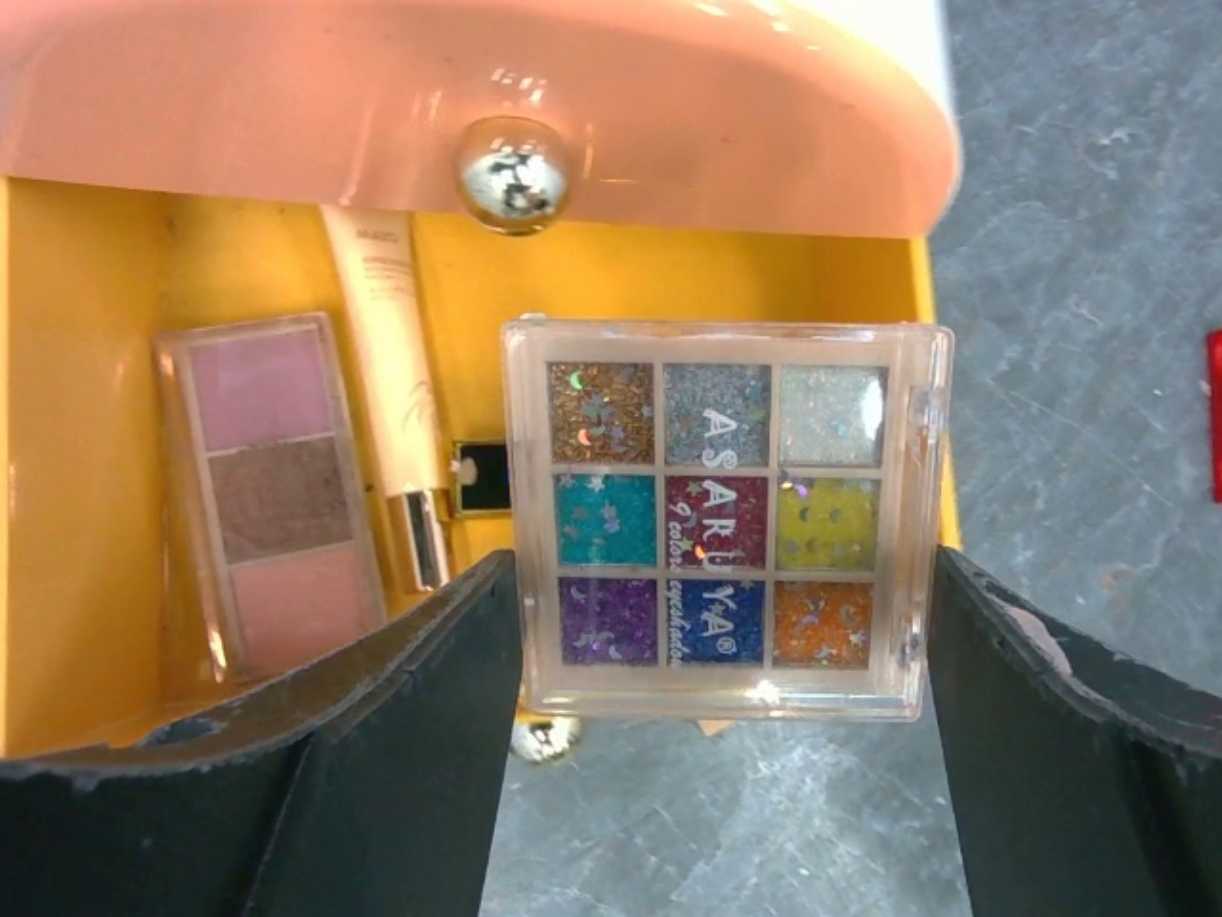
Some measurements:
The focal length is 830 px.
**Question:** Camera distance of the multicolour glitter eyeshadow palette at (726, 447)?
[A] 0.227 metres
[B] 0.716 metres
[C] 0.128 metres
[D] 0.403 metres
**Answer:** [C] 0.128 metres

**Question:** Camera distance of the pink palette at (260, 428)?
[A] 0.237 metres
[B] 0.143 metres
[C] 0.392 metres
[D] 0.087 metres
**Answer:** [A] 0.237 metres

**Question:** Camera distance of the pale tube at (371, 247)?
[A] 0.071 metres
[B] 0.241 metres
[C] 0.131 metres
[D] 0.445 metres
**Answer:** [B] 0.241 metres

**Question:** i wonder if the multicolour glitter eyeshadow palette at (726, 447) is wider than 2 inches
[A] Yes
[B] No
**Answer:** [A] Yes

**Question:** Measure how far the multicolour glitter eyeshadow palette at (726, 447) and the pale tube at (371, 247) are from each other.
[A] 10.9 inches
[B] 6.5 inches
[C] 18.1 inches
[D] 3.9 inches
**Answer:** [B] 6.5 inches

